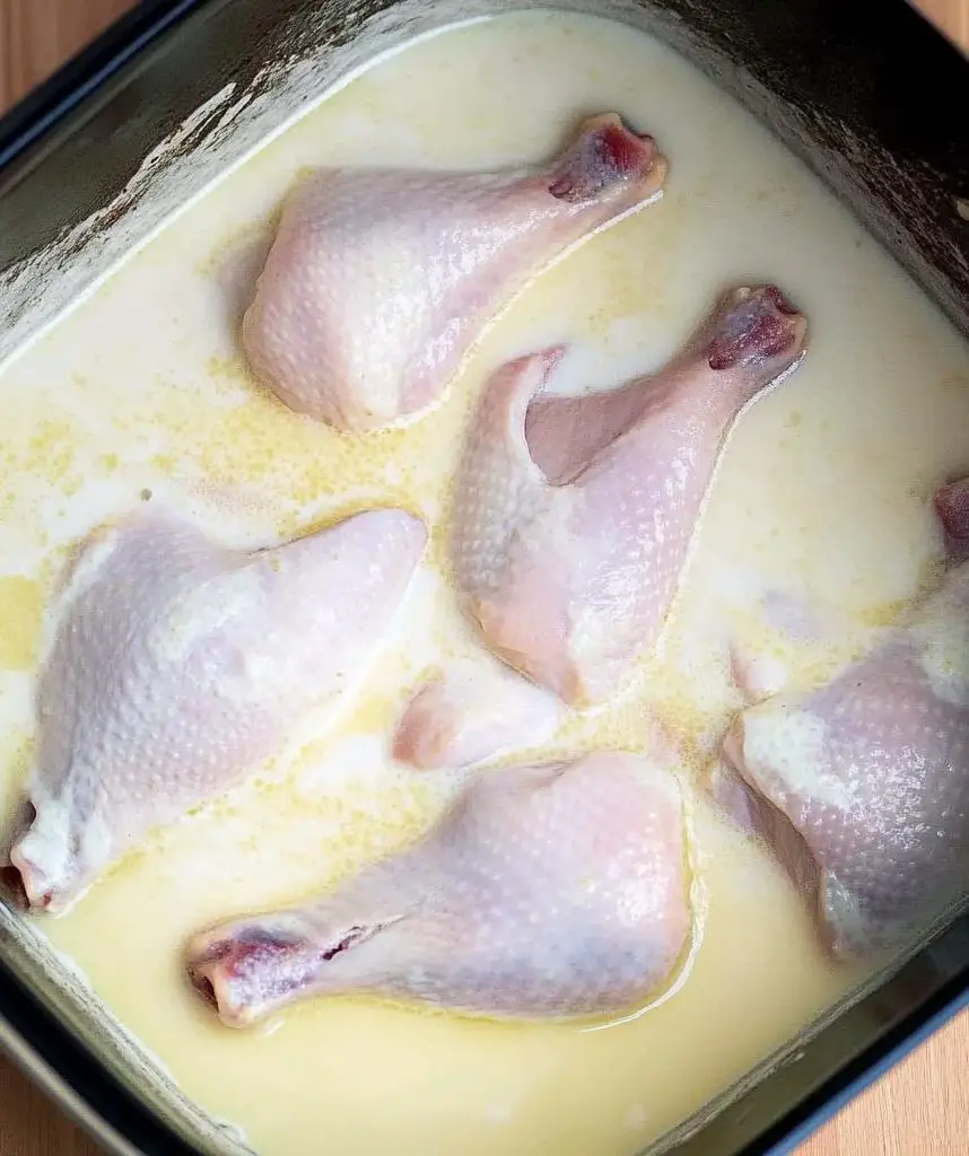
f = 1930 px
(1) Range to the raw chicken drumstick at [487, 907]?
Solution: 498 millimetres
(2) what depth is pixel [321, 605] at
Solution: 506 millimetres
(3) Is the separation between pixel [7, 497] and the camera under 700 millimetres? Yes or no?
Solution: Yes
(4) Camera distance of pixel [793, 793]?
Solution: 502 millimetres
